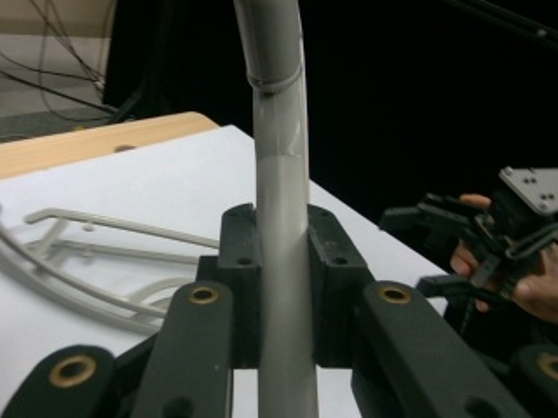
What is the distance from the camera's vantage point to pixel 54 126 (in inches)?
63.77

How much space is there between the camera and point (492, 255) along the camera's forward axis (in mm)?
358

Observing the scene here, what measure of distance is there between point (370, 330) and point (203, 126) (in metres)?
0.732

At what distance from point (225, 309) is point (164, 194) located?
48.1 cm

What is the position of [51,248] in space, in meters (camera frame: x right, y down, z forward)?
(-0.236, 0.041, 0.370)

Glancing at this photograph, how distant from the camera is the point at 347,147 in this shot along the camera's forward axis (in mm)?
1167

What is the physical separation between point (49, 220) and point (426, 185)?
3.109 ft

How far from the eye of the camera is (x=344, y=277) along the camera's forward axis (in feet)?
0.258

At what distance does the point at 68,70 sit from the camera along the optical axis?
1.921m

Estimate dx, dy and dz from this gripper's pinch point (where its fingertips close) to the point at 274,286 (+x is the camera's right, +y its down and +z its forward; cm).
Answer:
(0.0, 1.1, -2.6)

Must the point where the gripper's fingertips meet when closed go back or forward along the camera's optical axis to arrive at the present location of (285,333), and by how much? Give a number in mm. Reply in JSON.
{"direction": "back", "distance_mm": 30}

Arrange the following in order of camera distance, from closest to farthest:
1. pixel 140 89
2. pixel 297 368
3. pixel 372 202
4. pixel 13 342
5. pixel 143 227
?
pixel 297 368
pixel 13 342
pixel 143 227
pixel 372 202
pixel 140 89

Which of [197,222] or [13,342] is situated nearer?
[13,342]

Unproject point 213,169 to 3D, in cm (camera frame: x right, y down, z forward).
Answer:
(-10.8, -6.5, 61.5)

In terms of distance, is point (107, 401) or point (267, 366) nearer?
point (107, 401)

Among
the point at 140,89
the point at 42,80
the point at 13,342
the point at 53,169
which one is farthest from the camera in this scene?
the point at 42,80

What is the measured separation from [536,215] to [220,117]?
122.1 cm

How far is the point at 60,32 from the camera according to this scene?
1551mm

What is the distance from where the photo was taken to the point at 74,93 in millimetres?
1868

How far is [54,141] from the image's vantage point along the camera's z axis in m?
0.534

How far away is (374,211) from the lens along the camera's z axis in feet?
3.901

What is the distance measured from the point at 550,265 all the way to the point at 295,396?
387 millimetres

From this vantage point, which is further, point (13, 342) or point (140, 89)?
point (140, 89)

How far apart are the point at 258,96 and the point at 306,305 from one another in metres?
0.057

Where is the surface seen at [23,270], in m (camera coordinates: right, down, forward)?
(-0.239, 0.058, 0.331)

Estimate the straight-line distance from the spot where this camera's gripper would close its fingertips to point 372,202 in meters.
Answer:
1.105

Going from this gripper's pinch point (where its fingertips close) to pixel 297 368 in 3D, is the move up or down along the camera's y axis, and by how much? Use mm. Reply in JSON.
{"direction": "down", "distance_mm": 27}
